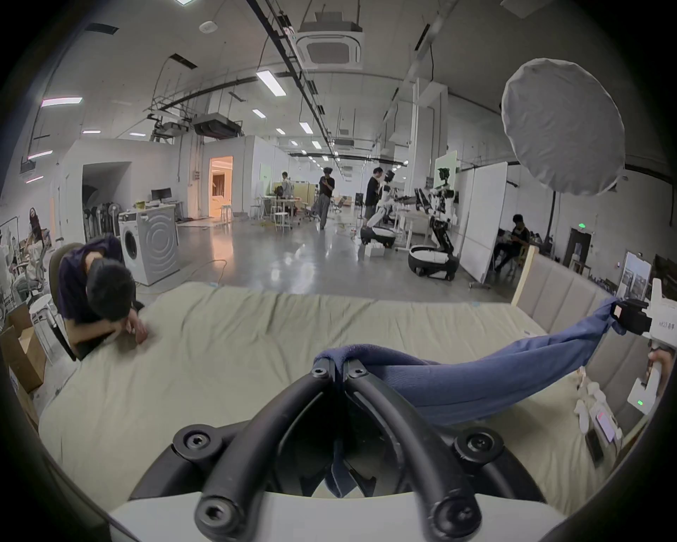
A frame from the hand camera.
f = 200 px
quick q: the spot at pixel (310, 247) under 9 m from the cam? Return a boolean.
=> true
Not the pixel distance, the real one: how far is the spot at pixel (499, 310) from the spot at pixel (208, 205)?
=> ~7.94 m
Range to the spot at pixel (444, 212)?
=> ~2.28 m
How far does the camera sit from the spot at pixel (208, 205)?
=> ~5.95 m
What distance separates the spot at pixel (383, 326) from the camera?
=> ~0.74 m
